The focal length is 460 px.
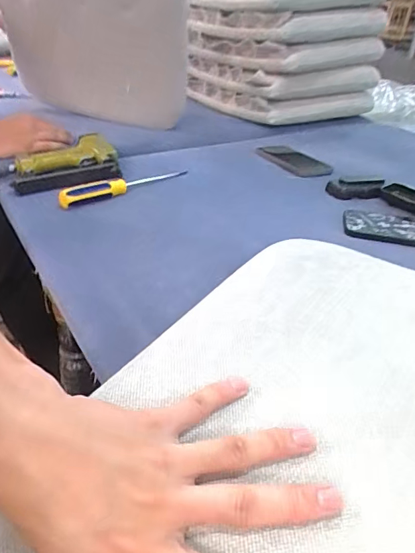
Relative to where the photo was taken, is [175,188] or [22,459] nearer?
[22,459]

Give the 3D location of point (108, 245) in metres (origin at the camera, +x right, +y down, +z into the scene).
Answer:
(-0.130, -0.041, 0.591)

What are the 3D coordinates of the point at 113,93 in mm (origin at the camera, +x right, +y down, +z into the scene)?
(-256, -498, 1222)

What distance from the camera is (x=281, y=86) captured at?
3.352 ft

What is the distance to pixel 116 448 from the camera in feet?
0.801

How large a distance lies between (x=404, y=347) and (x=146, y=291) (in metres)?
0.275

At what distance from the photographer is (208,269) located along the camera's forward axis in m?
0.561

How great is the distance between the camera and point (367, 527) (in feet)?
0.830

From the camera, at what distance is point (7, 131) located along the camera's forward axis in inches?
32.59

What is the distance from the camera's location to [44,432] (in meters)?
0.227

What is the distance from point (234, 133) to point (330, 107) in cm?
26.0

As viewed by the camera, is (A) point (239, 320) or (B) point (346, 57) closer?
(A) point (239, 320)

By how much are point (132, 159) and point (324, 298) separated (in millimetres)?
631

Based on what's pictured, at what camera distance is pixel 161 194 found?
2.473 feet

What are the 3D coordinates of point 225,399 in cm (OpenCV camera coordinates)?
(1.2, 8.3, 31.0)

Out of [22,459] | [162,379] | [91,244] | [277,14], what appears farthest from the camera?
[277,14]

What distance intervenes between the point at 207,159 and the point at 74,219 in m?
0.367

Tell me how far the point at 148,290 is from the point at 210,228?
0.584 feet

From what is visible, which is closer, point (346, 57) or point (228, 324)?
point (228, 324)

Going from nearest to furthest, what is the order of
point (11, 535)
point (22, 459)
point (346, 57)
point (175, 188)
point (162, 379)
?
1. point (22, 459)
2. point (11, 535)
3. point (162, 379)
4. point (175, 188)
5. point (346, 57)

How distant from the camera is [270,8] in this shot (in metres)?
0.912

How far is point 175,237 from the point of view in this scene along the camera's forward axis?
62.6 centimetres

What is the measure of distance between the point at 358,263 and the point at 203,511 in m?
0.299
